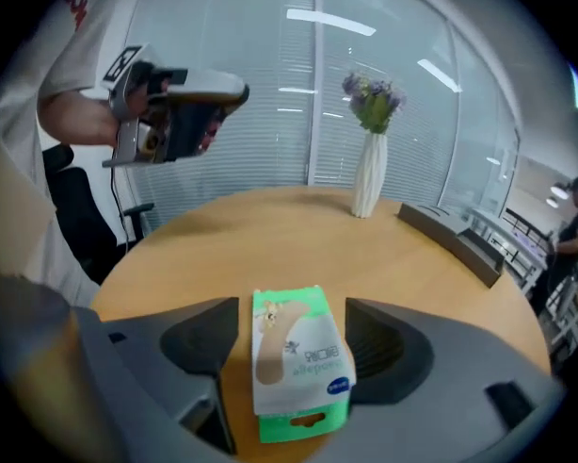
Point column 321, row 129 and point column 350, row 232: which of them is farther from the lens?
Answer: Probably point column 321, row 129.
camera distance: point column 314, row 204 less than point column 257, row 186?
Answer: Yes
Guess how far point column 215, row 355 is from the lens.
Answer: Roughly 63 mm.
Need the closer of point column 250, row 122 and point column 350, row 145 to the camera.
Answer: The nearer one is point column 250, row 122.
